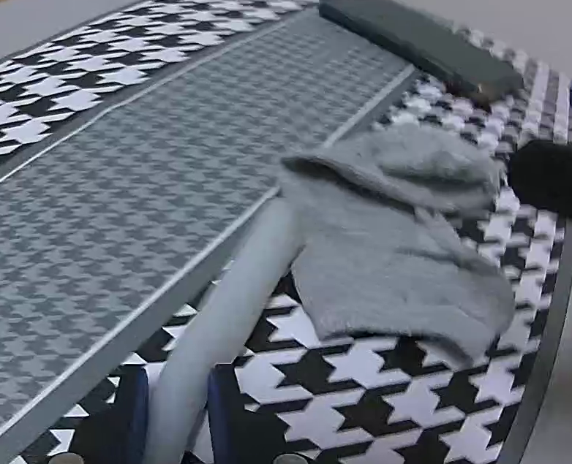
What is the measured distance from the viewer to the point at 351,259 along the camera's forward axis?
158 millimetres

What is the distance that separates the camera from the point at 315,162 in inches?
6.85

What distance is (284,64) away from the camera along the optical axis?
0.880 ft

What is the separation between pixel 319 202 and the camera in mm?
169

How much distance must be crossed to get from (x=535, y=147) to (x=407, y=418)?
0.085 metres

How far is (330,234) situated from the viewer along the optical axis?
0.165 m

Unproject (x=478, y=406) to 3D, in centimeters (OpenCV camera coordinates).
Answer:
(6.6, 5.5, 13.2)

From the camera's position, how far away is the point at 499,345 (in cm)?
14.9

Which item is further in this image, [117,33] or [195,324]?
[117,33]

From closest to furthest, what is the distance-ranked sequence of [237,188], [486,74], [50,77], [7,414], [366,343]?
[7,414] → [366,343] → [237,188] → [50,77] → [486,74]

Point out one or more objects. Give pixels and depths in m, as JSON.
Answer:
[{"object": "grey sock", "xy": [385, 237], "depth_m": 0.166}, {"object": "pale foam tube", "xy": [224, 332], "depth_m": 0.132}, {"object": "houndstooth table cloth", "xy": [27, 222], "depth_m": 0.160}]

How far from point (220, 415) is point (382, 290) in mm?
78

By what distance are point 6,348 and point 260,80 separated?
0.195 m

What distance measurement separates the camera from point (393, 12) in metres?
0.335

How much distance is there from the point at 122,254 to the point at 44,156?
7.8cm

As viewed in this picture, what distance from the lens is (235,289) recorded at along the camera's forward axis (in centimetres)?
14.1

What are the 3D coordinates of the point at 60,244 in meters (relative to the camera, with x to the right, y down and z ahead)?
(-0.084, 0.004, 0.155)

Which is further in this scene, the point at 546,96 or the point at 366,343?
the point at 546,96
